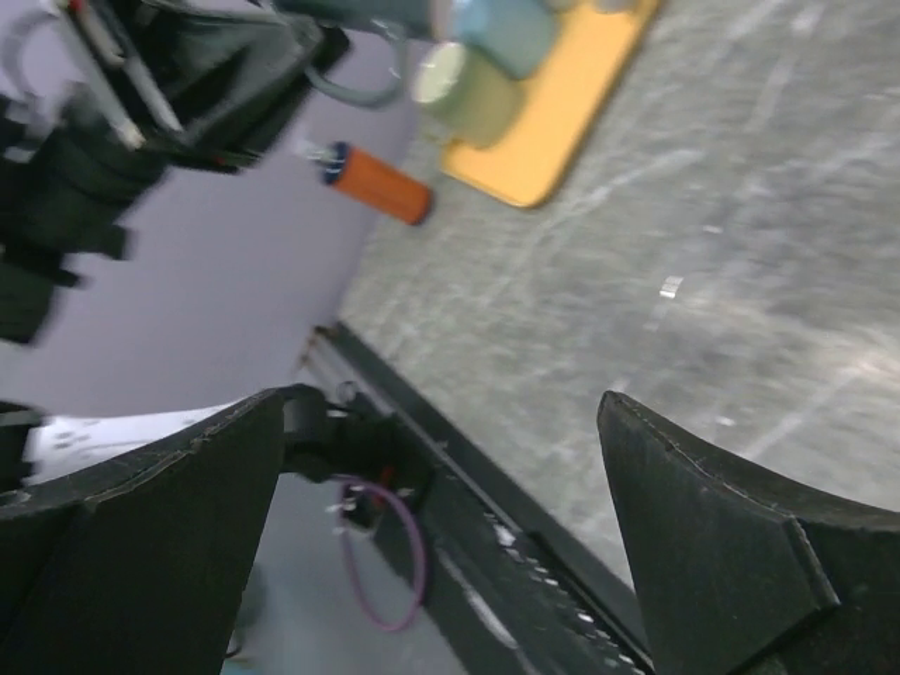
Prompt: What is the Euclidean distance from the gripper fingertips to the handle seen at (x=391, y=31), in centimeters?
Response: about 18.2 centimeters

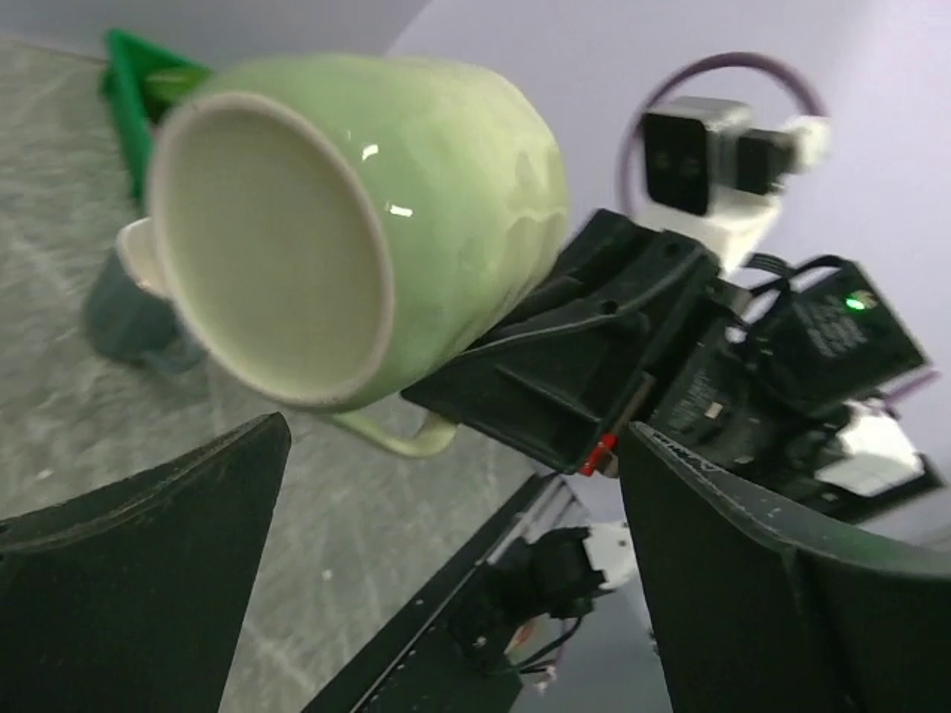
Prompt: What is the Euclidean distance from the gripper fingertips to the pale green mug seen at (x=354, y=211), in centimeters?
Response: about 6.3 centimeters

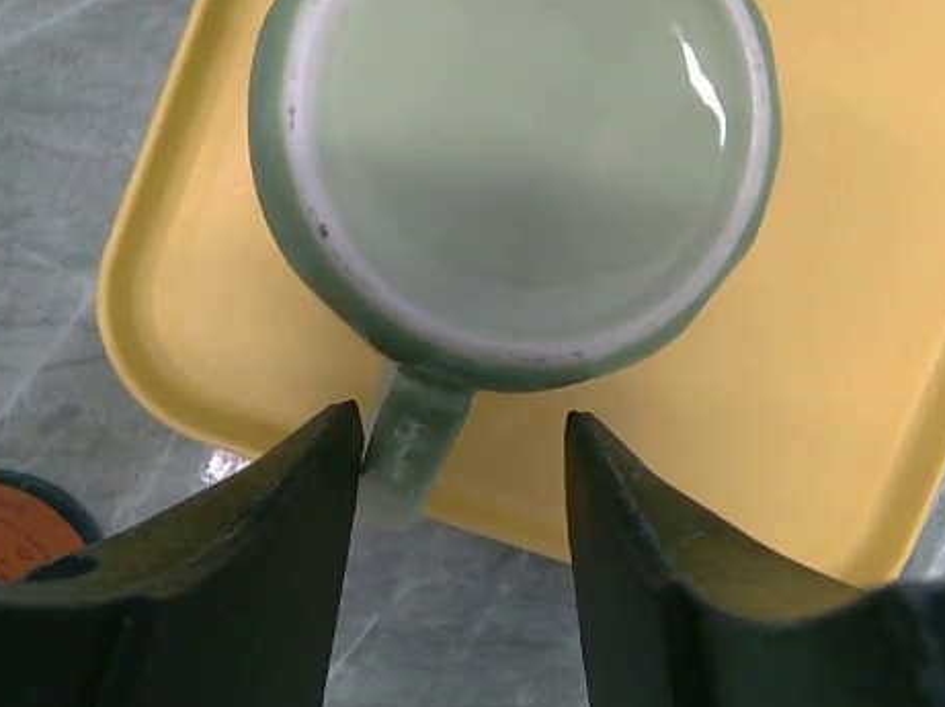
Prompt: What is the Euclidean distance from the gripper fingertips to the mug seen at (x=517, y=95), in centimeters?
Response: about 6.5 centimeters

